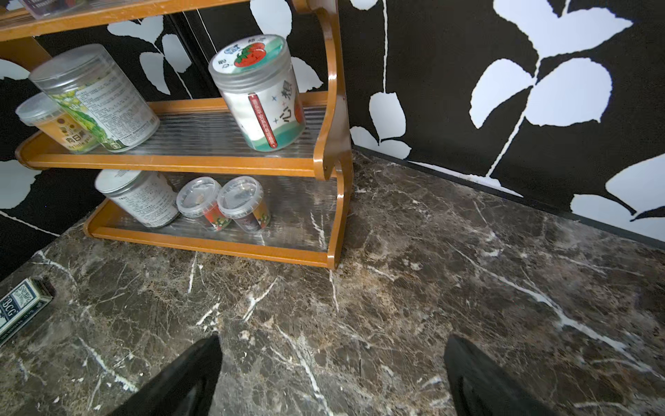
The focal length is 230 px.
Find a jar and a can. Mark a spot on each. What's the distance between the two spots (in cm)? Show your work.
Jar: pixel (250, 68), depth ≈ 22.1 cm
Can: pixel (142, 192), depth ≈ 38.2 cm
Gap in the image plane ≈ 25.2 cm
Depth gap = 38.2 - 22.1 = 16.1 cm
Total distance = √(gap in the image plane² + depth gap²) = √(25.2² + 16.1²) = 29.9 cm
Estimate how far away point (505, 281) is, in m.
0.305
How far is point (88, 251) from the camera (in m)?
0.457
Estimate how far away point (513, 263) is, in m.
0.316
